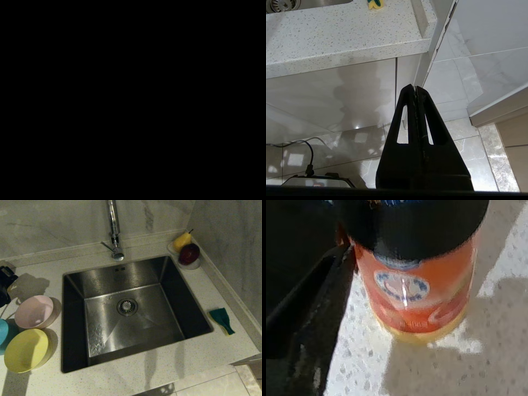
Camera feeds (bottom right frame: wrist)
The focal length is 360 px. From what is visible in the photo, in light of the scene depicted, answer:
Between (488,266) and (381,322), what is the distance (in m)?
0.069

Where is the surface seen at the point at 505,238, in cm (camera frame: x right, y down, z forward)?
(6.6, -3.6, 20.6)

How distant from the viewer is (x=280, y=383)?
0.074 metres

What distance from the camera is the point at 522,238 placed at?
205 mm

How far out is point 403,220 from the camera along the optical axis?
105 millimetres

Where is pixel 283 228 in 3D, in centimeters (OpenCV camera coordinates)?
(-7.1, -4.4, 23.1)

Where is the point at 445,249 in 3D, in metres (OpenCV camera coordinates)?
(0.017, -0.017, 0.119)

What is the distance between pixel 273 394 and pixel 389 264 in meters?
0.065

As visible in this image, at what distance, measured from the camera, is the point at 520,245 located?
203 millimetres

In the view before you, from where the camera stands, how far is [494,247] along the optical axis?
0.670ft

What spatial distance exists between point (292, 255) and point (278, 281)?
0.72 inches

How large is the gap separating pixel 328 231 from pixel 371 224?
0.122m

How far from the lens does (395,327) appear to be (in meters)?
0.176

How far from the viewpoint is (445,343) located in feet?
0.603

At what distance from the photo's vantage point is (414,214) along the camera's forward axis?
10.2 centimetres

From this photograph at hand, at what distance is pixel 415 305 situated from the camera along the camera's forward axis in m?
0.149

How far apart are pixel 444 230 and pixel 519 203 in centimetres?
13.0
